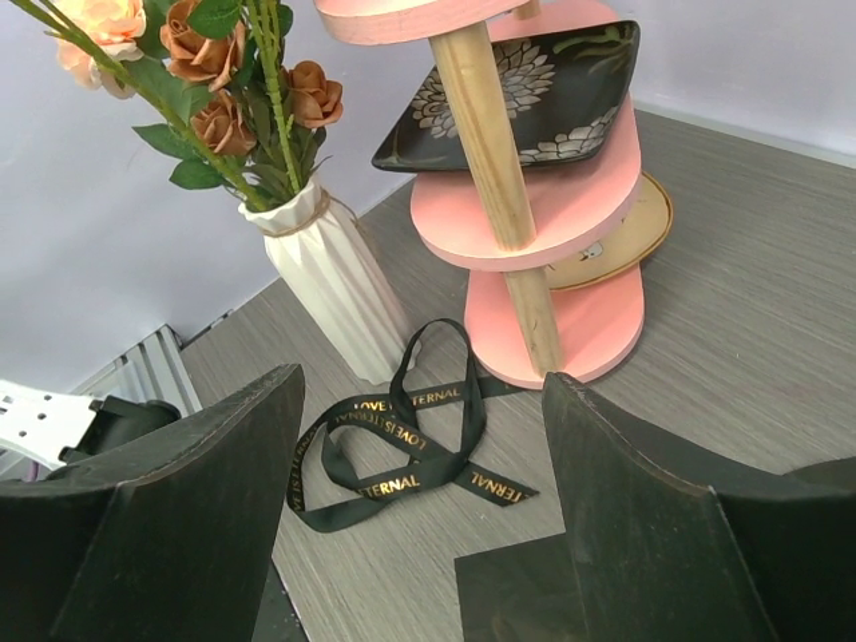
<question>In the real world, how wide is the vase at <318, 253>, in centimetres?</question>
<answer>In reality, the vase at <318, 253> is 7.8 centimetres wide.</answer>
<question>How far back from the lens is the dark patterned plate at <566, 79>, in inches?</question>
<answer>The camera is separated from the dark patterned plate at <566, 79> by 17.4 inches.</answer>
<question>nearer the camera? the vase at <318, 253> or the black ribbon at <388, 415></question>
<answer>Between the vase at <318, 253> and the black ribbon at <388, 415>, the one more in the foreground is the vase.</answer>
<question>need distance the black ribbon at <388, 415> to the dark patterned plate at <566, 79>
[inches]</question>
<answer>The distance from the black ribbon at <388, 415> to the dark patterned plate at <566, 79> is 13.8 inches.</answer>
